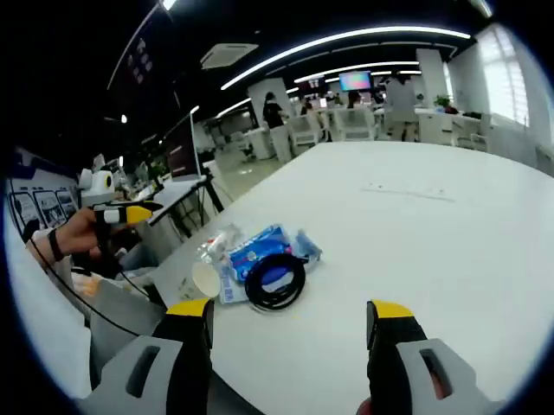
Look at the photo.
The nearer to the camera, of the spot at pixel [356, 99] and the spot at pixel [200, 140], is the spot at pixel [356, 99].
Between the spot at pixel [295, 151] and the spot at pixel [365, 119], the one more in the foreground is the spot at pixel [365, 119].
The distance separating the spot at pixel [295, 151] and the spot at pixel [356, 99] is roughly 1.71 m.
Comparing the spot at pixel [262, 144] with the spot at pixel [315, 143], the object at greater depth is the spot at pixel [262, 144].
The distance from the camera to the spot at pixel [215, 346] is 0.23 m.
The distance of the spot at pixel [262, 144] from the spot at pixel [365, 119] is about 2.26 m.
